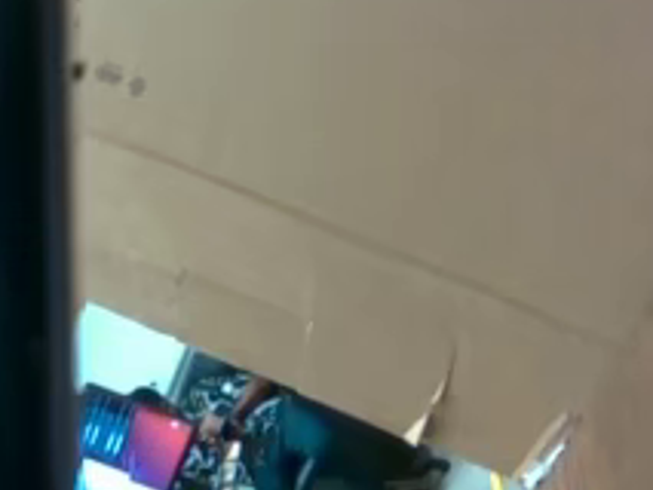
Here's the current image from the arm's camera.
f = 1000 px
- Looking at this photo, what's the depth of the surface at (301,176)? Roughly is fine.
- 84 centimetres
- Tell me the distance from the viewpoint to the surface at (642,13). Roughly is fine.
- 77 centimetres
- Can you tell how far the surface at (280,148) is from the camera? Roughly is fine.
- 83 centimetres
